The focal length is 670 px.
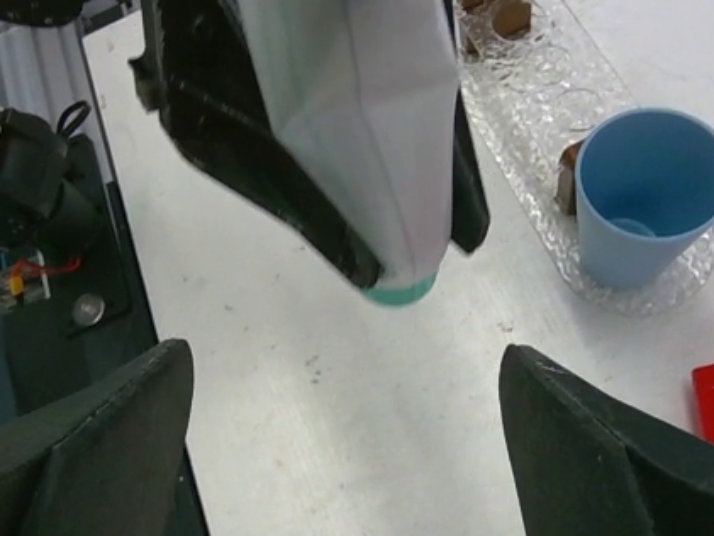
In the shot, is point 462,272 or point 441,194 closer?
point 441,194

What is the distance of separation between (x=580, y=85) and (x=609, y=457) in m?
0.532

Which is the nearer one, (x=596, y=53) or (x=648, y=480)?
(x=648, y=480)

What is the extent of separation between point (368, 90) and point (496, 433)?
1.334ft

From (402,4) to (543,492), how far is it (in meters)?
0.084

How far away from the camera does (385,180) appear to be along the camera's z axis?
0.137 m

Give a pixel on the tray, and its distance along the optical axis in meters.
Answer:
(550, 87), 0.568 meters

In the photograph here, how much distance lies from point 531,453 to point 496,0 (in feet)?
1.579

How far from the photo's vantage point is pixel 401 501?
0.478 metres

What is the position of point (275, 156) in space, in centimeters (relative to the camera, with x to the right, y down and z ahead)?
(-2.2, -3.1, 18.5)

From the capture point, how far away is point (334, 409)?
0.513 metres

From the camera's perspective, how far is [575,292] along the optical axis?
1.652ft

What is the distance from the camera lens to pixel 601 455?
89mm

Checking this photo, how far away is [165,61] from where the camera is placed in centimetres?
18.1

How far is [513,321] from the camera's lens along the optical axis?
0.506 m

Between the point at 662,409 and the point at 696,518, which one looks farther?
the point at 662,409

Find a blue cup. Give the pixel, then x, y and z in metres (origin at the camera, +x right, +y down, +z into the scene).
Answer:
[653,194], at (0.209, -0.052, 0.468)

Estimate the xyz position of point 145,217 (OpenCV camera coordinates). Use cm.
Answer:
(-19.5, -4.6, 61.5)

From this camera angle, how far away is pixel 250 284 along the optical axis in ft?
1.859
